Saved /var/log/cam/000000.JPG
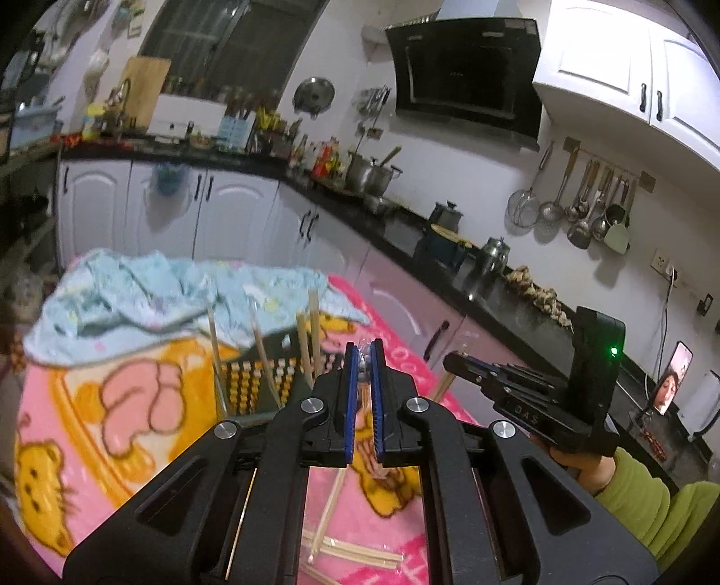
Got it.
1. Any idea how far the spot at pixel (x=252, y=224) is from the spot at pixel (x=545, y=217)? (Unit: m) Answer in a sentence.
I'd say 1.437 m.
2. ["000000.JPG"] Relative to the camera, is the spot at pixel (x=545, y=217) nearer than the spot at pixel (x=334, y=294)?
no
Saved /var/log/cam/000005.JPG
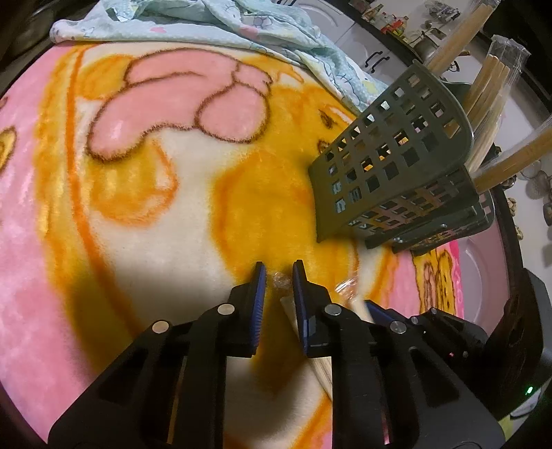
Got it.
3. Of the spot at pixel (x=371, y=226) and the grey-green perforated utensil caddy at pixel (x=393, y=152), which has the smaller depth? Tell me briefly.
Closer: the grey-green perforated utensil caddy at pixel (x=393, y=152)
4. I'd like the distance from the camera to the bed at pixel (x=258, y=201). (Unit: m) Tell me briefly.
Roughly 0.133 m.
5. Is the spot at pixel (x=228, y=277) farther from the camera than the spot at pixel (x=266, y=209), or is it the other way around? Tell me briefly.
the spot at pixel (x=266, y=209)
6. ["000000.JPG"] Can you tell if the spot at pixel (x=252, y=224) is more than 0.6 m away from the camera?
yes
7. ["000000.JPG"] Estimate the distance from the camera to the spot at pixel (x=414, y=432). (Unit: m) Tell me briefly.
Estimated at 0.071 m.
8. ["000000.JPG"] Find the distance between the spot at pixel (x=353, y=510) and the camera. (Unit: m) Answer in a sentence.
Its depth is about 0.269 m.
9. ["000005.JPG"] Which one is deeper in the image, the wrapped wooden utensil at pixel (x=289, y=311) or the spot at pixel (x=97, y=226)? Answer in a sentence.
It would be the wrapped wooden utensil at pixel (x=289, y=311).
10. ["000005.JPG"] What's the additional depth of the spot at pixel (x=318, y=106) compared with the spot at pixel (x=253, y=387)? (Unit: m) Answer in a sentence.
I'd say 0.132 m.
